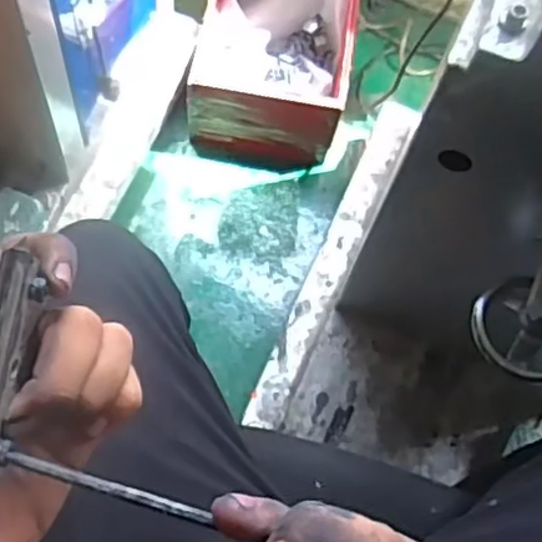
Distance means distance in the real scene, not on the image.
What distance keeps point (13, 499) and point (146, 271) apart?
0.362 meters

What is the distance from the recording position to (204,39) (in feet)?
3.946

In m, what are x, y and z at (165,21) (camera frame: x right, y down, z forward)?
(-0.171, -0.402, 1.191)

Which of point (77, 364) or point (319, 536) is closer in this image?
point (319, 536)

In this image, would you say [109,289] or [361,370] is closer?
[109,289]

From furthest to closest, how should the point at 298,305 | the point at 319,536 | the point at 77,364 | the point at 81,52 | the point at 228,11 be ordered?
1. the point at 228,11
2. the point at 298,305
3. the point at 81,52
4. the point at 77,364
5. the point at 319,536

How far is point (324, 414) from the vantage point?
1.012 m

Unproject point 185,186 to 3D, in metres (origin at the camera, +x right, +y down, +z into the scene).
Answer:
(-0.146, -0.143, 1.254)

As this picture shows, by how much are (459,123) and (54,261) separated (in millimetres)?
443

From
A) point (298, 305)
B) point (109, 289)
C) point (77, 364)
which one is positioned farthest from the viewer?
point (298, 305)

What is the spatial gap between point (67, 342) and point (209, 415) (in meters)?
0.307

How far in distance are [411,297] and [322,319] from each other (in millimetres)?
127

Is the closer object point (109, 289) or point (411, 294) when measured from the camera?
point (109, 289)

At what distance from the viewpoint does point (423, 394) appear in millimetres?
1023

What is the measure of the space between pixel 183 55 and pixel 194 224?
0.274 m

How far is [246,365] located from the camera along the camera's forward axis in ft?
3.784

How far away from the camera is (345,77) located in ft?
3.857

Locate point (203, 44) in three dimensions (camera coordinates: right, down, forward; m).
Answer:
(-0.110, -0.367, 1.201)

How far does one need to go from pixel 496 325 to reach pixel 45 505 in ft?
1.590

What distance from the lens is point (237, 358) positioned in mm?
1155

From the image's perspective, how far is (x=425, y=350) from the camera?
1027 mm

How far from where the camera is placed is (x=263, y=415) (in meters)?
1.021

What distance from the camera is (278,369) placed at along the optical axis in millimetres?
1049
